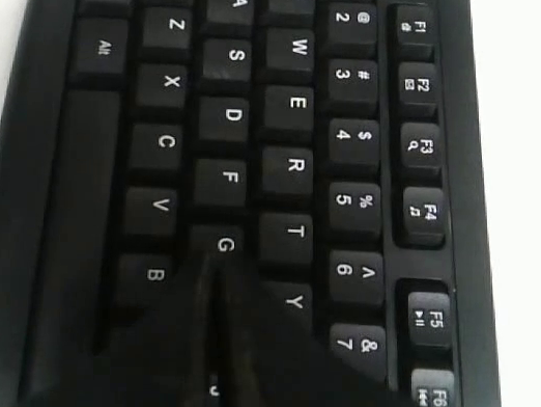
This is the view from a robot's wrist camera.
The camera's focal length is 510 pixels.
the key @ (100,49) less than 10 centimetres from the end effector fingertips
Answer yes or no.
Yes.
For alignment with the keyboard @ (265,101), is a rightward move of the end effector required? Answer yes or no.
Yes.
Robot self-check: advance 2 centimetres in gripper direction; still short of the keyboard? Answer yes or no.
Yes.
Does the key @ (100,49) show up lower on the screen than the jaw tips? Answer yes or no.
No.
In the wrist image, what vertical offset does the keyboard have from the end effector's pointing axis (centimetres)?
Up by 4.0 centimetres.
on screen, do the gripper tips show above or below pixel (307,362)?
Above.
